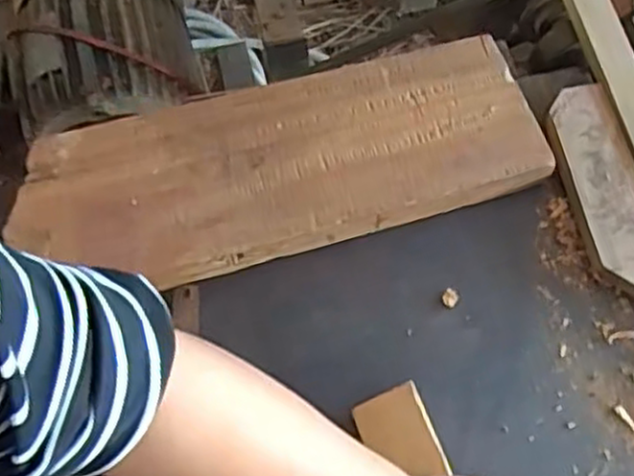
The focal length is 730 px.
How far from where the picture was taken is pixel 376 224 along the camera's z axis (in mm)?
602

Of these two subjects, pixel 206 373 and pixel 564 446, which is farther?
pixel 564 446

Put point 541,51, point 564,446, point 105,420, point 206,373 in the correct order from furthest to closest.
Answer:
1. point 541,51
2. point 564,446
3. point 206,373
4. point 105,420

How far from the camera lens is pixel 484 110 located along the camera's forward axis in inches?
24.00

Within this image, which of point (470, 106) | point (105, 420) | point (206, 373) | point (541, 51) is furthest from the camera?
point (541, 51)

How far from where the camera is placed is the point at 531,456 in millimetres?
549

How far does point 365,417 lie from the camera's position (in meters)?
0.547

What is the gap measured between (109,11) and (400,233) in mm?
565

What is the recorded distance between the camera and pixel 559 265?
599 millimetres

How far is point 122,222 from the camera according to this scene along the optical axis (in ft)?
1.912

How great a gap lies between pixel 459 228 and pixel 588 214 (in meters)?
0.108

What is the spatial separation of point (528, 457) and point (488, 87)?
11.97 inches

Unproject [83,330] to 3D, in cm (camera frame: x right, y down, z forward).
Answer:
(-9.1, 3.6, 30.5)

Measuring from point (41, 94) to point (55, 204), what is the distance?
1.309 feet

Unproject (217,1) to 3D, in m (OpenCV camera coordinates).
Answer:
(-0.223, -0.541, 1.675)

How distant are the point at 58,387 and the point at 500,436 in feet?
1.225

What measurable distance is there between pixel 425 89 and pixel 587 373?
27.0 cm

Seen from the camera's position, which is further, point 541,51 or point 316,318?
point 541,51

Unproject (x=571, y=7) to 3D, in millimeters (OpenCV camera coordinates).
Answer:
(254, -230, 693)

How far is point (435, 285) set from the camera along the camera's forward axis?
596mm

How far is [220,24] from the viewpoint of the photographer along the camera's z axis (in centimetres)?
164.2

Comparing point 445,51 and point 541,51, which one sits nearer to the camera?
point 445,51

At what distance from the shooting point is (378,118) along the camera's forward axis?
61.1cm
